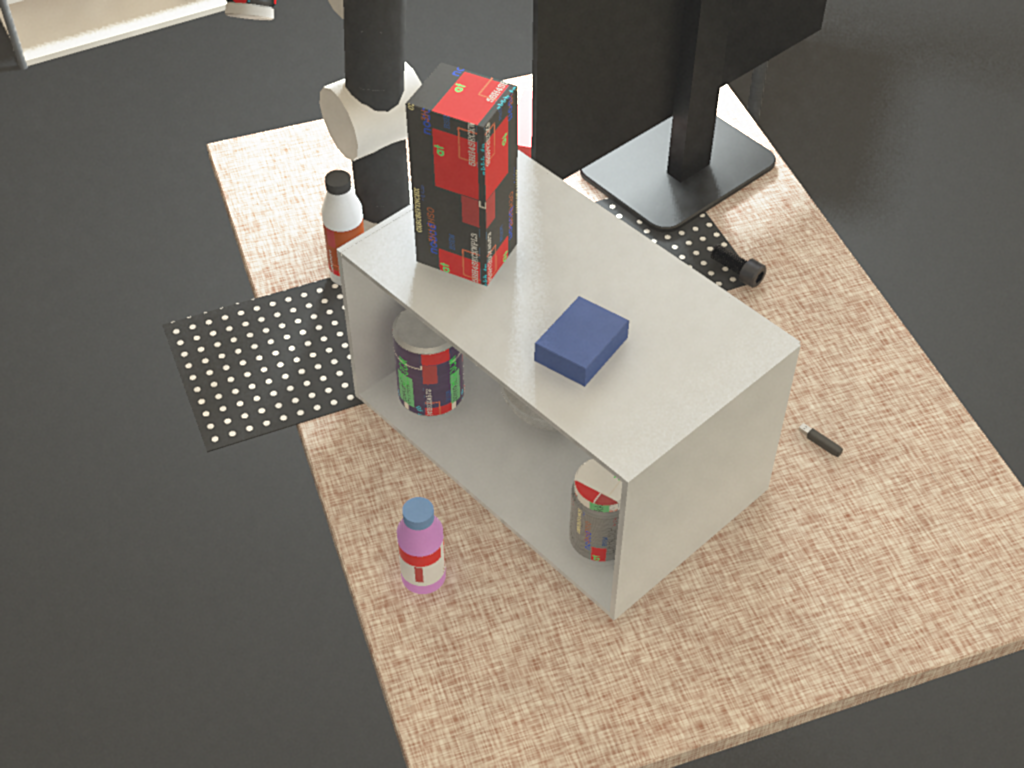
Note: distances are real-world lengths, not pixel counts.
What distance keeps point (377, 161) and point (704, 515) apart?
1.894 ft

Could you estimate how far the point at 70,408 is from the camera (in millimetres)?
2448

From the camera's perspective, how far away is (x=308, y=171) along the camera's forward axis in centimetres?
184.0

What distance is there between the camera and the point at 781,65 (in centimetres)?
309.5

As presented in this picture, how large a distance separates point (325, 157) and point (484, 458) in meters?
0.554

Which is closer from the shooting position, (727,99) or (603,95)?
(603,95)

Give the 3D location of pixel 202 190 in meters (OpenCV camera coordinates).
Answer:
(-0.619, -0.387, 2.823)

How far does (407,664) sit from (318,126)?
0.835 metres

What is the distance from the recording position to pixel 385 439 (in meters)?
1.545

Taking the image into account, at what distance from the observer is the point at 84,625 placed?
7.093ft

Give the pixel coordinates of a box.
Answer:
(464, 172)

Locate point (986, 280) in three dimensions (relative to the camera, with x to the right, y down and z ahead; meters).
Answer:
(0.892, -0.195, 2.655)

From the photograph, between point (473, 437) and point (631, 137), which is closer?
point (473, 437)

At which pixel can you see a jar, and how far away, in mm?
(595, 512), 1368 mm

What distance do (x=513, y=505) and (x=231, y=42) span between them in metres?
1.997

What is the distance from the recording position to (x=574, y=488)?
138.1cm

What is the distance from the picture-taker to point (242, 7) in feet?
5.792

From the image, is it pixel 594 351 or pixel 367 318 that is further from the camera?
pixel 367 318

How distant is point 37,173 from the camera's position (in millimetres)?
2857
